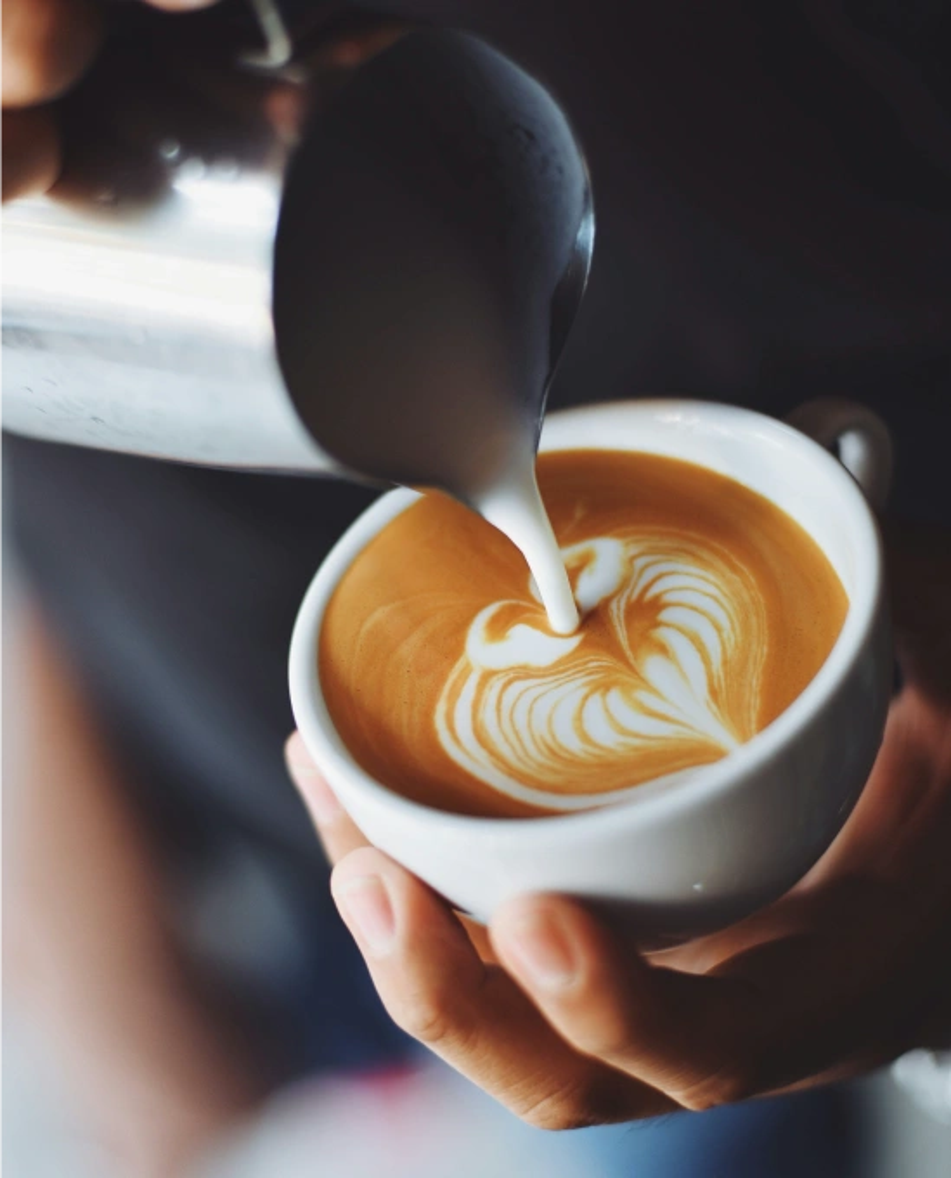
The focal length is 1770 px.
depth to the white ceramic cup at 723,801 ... 11.1 inches.
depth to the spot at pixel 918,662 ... 15.3 inches.
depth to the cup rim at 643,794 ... 12.0 inches.
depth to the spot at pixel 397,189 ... 10.7 inches.
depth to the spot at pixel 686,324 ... 16.8 inches.
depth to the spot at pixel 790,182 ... 16.2 inches.
